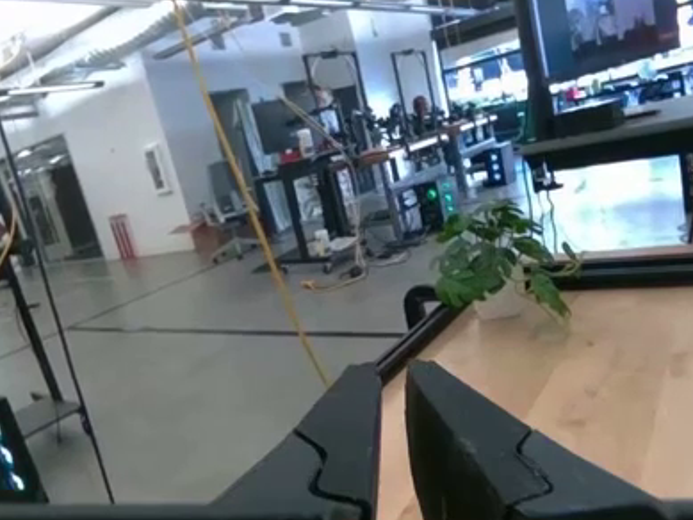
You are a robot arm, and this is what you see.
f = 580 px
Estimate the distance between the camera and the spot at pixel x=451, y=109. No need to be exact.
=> roughly 4.8 metres
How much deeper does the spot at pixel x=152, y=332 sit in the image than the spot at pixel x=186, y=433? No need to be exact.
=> roughly 1.6 metres
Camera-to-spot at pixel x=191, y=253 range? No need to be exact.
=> roughly 5.8 metres
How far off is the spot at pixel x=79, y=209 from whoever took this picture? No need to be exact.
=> roughly 5.6 metres
